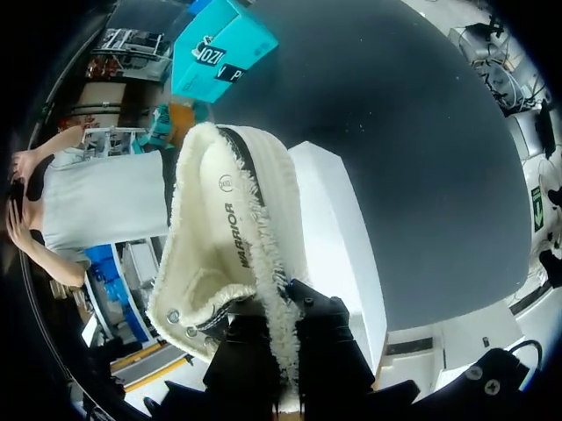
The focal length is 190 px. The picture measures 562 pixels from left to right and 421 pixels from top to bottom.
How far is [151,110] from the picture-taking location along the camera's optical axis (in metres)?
1.659

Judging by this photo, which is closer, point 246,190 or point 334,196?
point 246,190

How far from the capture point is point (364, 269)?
246mm

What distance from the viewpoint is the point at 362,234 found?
28.1cm

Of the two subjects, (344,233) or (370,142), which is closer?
(344,233)

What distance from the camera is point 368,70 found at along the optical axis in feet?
0.826

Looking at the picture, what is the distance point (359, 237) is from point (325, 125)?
0.219 m

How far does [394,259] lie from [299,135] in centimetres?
30.7

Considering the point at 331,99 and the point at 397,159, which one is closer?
the point at 397,159

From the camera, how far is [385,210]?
0.293 metres

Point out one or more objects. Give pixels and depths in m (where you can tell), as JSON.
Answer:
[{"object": "white box", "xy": [338, 246], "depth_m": 0.204}, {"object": "shoe", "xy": [220, 238]}]

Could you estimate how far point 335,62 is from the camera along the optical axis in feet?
0.919

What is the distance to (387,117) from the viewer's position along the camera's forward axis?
10.21 inches

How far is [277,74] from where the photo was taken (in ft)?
1.156

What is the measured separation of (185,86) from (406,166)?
558 mm

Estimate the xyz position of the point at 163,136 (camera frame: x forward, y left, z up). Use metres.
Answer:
(1.184, 1.060, 0.684)

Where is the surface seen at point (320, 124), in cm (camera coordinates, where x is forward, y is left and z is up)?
(32.7, -6.2, 18.3)

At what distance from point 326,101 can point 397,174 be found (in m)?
0.198
